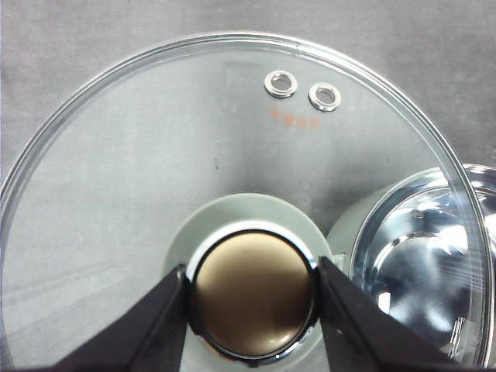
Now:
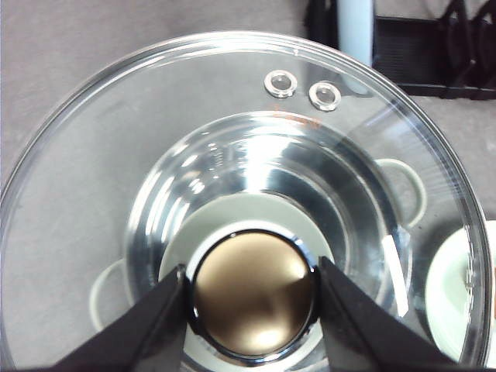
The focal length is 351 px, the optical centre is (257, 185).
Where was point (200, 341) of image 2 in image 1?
moved
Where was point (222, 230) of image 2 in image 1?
moved
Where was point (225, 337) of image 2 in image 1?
moved
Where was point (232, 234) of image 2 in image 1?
moved
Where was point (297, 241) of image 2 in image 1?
moved
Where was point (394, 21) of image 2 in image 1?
out of view
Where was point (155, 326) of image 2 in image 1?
on the gripper
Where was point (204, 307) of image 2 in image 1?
moved
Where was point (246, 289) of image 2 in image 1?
moved
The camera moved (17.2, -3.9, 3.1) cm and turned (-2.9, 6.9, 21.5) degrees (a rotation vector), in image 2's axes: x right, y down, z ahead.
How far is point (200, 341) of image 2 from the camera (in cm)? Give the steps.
Same point in image 1: it moved, so can't triangulate
Depth ≈ 11.2 cm
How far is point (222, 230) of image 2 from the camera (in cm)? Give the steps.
Same point in image 1: it moved, so can't triangulate
Depth ≈ 11.7 cm
